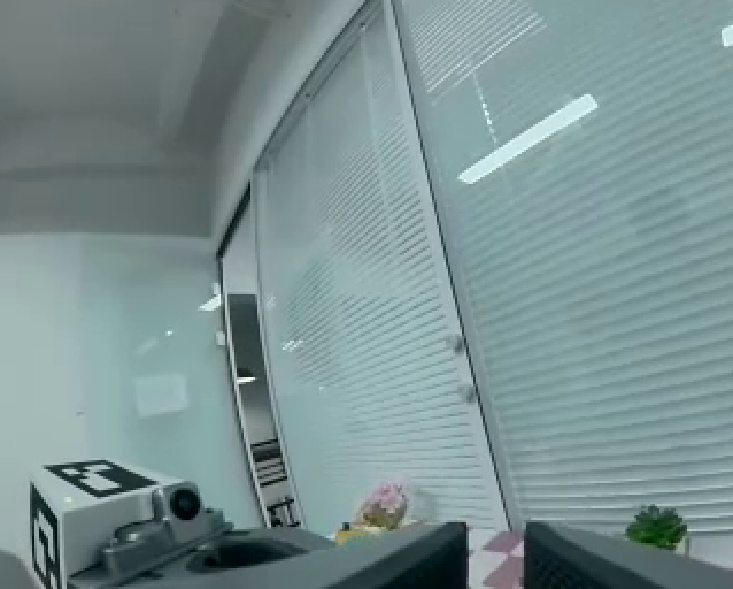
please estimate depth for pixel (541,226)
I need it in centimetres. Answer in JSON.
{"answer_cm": 51.4}

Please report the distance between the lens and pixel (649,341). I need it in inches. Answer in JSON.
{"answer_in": 14.0}

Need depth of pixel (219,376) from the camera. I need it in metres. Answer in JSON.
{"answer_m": 2.268}

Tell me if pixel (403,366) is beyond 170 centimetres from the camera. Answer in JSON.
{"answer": false}

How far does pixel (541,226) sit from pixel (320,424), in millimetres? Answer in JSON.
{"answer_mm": 951}

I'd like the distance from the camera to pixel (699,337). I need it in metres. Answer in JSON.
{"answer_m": 0.297}

